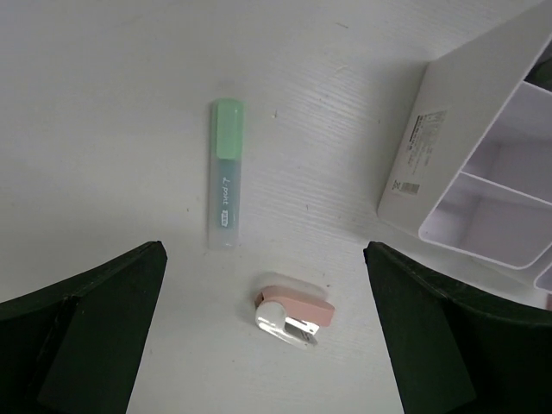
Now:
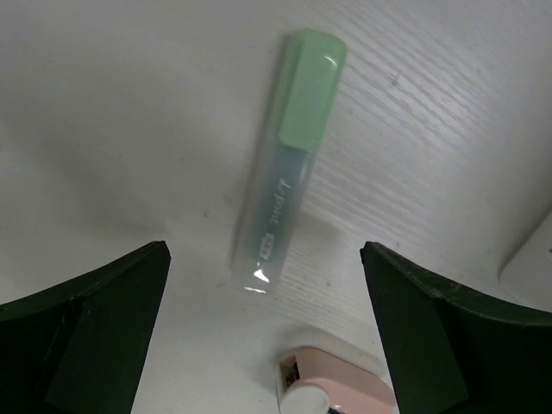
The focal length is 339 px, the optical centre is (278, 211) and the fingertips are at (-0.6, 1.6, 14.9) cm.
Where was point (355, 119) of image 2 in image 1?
[259, 139]
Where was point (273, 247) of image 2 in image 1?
[229, 218]
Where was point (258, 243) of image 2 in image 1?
[219, 218]
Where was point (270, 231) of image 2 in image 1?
[224, 209]
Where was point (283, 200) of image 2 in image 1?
[227, 189]
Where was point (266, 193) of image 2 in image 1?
[217, 187]
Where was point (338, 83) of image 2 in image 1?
[243, 122]
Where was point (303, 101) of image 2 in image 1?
[225, 134]
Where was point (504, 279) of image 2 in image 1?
[380, 215]
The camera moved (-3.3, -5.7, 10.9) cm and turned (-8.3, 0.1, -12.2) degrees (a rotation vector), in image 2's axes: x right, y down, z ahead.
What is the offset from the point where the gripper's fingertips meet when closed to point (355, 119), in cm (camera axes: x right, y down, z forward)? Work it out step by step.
In image 1: (259, 139)
Lens distortion: small
Corrected for the turn = (259, 139) rotated by (8.3, -0.1, 12.2) degrees = (279, 83)
Disparity in x = 279 - 355 = -76 px
Pixels from centre = 279 - 278 = 1 px
Depth = (focal length * move right - pixels from centre * move ahead) / disparity = (339 * (-3.3) - 1 * 10.9) / (-76) = (-1118.7 - 10.9) / (-76) = -1129.6 / (-76) = 14.9 cm
Right of the camera = (x - centre x) * depth / focal length = (355 - 278) * 14.9 / 339 = 3.4 cm
Down from the camera = (y - centre y) * depth / focal length = (119 - 211) * 14.9 / 339 = -4.0 cm
From the fingertips = (right, down, depth) - fingertips = (3.4, -4.0, 14.9) - (-0.6, 1.6, 14.9) = (4.0, -5.6, 0.0) cm
Between the fingers? no
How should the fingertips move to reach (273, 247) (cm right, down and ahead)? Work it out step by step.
In image 1: (229, 218)
Lens distortion: small
Corrected for the turn = (229, 218) rotated by (8.3, -0.1, 12.2) degrees = (233, 158)
Disparity in y = 158 - 247 = -89 px
Pixels from centre = 158 - 211 = -53 px
Depth = (focal length * move down - pixels from centre * move ahead) / disparity = (339 * (-5.7) - (-53) * 10.9) / (-89) = (-1932.3 - (-577.7)) / (-89) = -1354.6 / (-89) = 15.2 cm
Right of the camera = (x - centre x) * depth / focal length = (273 - 278) * 15.2 / 339 = -0.2 cm
Down from the camera = (y - centre y) * depth / focal length = (247 - 211) * 15.2 / 339 = 1.6 cm
From the fingertips = (right, down, depth) - fingertips = (-0.2, 1.6, 15.2) - (-0.6, 1.6, 14.9) = (0.4, 0.0, 0.3) cm
Between the fingers? yes
